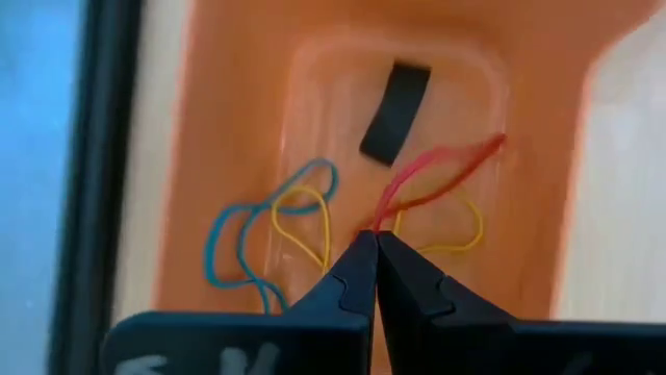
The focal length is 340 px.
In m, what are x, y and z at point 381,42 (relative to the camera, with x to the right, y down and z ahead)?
(0.023, -0.077, 0.173)

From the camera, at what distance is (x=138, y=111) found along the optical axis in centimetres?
19.0

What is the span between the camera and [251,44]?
0.475 ft

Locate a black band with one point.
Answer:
[395, 113]

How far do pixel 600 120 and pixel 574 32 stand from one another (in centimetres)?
6.6

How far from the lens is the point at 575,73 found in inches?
5.01

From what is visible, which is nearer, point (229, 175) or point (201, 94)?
point (201, 94)

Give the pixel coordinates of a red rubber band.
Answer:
(442, 170)

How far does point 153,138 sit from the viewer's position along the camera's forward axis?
189 millimetres

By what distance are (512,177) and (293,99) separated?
117mm

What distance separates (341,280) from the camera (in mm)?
73

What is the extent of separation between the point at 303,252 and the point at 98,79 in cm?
14.9

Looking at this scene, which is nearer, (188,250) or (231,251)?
(188,250)

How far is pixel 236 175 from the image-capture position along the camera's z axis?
0.148m

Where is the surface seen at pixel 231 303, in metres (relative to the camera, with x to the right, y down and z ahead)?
(-0.048, 0.052, 0.155)

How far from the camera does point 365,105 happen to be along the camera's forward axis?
17.5cm

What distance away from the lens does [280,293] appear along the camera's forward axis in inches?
6.93

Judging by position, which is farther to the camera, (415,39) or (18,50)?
(18,50)

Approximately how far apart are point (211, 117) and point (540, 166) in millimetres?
138
